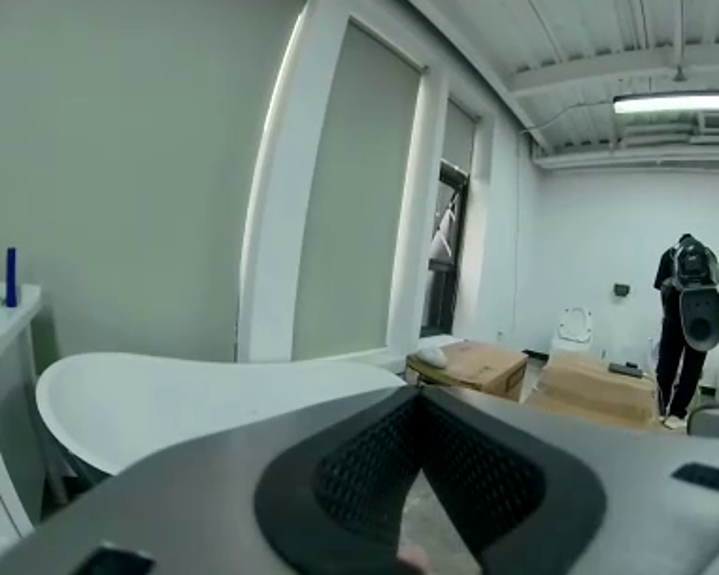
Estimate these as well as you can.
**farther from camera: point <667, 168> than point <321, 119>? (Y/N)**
Y

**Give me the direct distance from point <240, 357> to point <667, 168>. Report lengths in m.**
around 4.26 m

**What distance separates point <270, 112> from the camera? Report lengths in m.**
around 1.25 m

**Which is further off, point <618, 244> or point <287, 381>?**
point <618, 244>

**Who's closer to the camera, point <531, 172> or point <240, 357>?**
point <240, 357>

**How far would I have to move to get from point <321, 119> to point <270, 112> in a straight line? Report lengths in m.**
around 0.26 m

